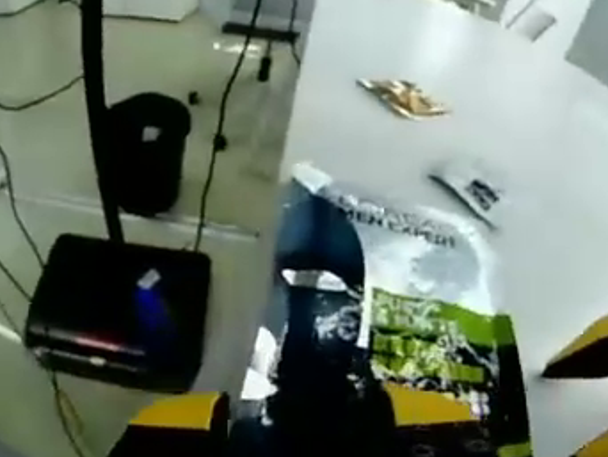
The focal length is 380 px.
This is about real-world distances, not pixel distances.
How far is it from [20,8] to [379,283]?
132.97 inches

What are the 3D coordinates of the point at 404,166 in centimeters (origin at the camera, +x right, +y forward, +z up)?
(6.3, 22.8, 3.9)

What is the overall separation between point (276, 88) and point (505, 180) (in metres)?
1.68

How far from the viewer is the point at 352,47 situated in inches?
14.37

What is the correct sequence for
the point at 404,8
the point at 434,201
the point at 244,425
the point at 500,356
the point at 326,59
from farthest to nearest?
the point at 404,8 → the point at 326,59 → the point at 434,201 → the point at 500,356 → the point at 244,425

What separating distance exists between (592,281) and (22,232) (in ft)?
4.37

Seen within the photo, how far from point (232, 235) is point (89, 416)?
67.1 centimetres

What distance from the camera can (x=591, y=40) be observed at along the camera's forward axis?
236.5 cm

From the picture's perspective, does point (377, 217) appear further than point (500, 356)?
Yes

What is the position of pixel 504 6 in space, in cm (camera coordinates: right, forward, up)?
(146.8, 213.1, 162.1)

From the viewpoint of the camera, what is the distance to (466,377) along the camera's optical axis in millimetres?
136

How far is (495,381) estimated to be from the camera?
0.14 metres

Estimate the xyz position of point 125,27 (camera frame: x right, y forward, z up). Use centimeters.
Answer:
(-120.1, 206.5, 133.7)

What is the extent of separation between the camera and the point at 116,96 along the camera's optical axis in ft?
4.92

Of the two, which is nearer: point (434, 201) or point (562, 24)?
point (434, 201)

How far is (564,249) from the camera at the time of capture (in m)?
0.21

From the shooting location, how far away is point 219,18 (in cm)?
105.0

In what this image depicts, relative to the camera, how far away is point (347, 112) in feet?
0.85

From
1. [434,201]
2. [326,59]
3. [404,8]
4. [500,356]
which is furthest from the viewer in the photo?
[404,8]

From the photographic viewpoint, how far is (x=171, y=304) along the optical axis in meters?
0.85

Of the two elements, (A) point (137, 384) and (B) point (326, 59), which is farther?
(A) point (137, 384)

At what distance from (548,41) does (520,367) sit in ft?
10.36

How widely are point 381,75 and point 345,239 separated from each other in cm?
22.0
